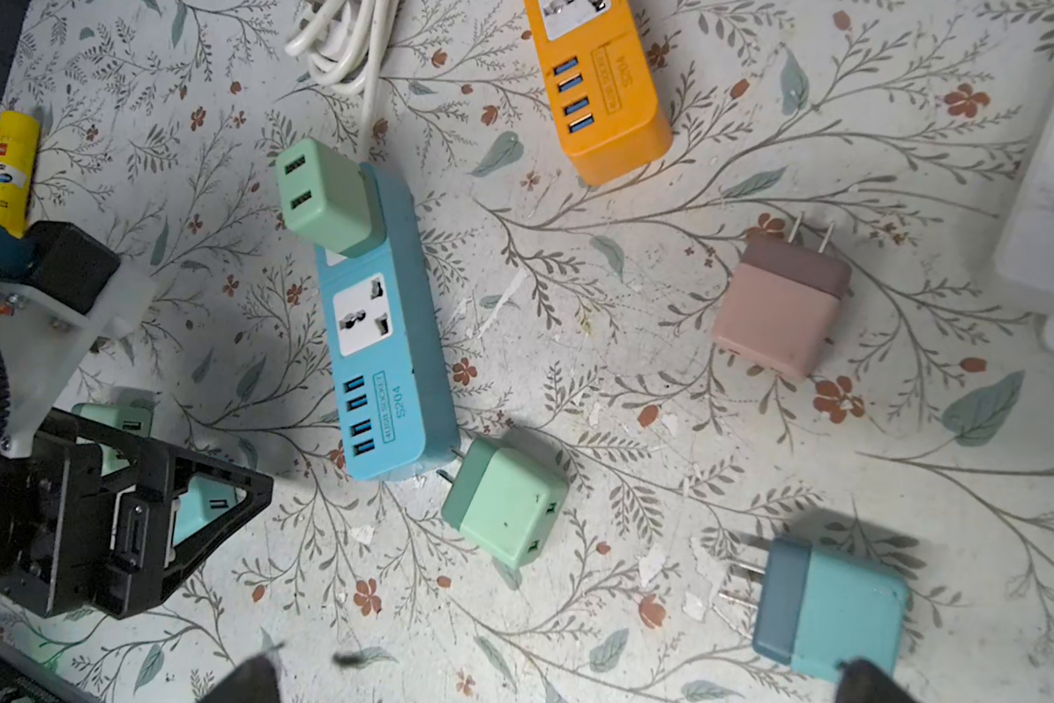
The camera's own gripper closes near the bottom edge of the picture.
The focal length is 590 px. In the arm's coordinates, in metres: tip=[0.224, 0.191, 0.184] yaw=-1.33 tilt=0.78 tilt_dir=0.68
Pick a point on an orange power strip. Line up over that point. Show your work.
Orange power strip: pixel (603, 103)
Where the gripper would land: (712, 569)
Error right in the image ≈ -0.032 m
Error up in the image ≈ 0.195 m
Image right, in the arm's axes = (cos(yaw), sin(yaw)) = (cos(-1.33), sin(-1.33)) = (0.238, -0.971)
Image up, in the arm's axes = (-sin(yaw), cos(yaw)) = (0.971, 0.238)
Move = error right · image right + error up · image up = -0.032 · (0.238, -0.971) + 0.195 · (0.971, 0.238) = (0.182, 0.077) m
New position = tip + move = (0.224, 0.191) + (0.182, 0.077) = (0.406, 0.268) m
Distance to move = √(0.182² + 0.077²) = 0.198 m
Lined up before the move (within 0.02 m)? 0.198 ≥ 0.02, so no
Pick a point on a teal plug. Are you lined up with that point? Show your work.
Teal plug: pixel (510, 492)
Where the gripper would land: (712, 569)
Error right in the image ≈ -0.083 m
Error up in the image ≈ 0.031 m
Image right, in the arm's axes = (cos(yaw), sin(yaw)) = (cos(-1.33), sin(-1.33)) = (0.238, -0.971)
Image up, in the arm's axes = (-sin(yaw), cos(yaw)) = (0.971, 0.238)
Move = error right · image right + error up · image up = -0.083 · (0.238, -0.971) + 0.031 · (0.971, 0.238) = (0.010, 0.088) m
New position = tip + move = (0.224, 0.191) + (0.010, 0.088) = (0.234, 0.279) m
Distance to move = √(0.010² + 0.088²) = 0.089 m
Lined up (within 0.02 m)? 0.089 ≥ 0.02, so no
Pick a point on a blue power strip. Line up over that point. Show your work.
Blue power strip: pixel (392, 375)
Where the gripper would land: (712, 569)
Error right in the image ≈ -0.147 m
Error up in the image ≈ 0.085 m
Image right, in the arm's axes = (cos(yaw), sin(yaw)) = (cos(-1.33), sin(-1.33)) = (0.238, -0.971)
Image up, in the arm's axes = (-sin(yaw), cos(yaw)) = (0.971, 0.238)
Move = error right · image right + error up · image up = -0.147 · (0.238, -0.971) + 0.085 · (0.971, 0.238) = (0.048, 0.163) m
New position = tip + move = (0.224, 0.191) + (0.048, 0.163) = (0.272, 0.354) m
Distance to move = √(0.048² + 0.163²) = 0.170 m
Lined up before the move (within 0.02 m)? 0.170 ≥ 0.02, so no
